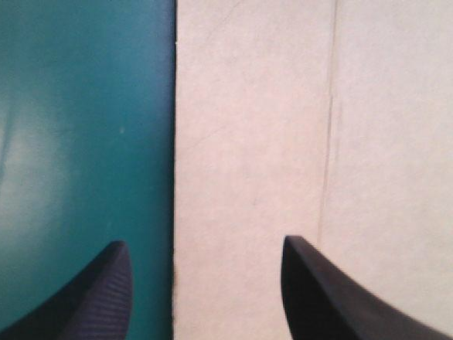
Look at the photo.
If the teal-green cover at pixel (59, 115) were pushed sideways toward the image's nearest edge, would it go left or right? Answer: left
If the teal-green cover at pixel (59, 115) had to be moved to sit on the centre marker, should it go left or right? Answer: right
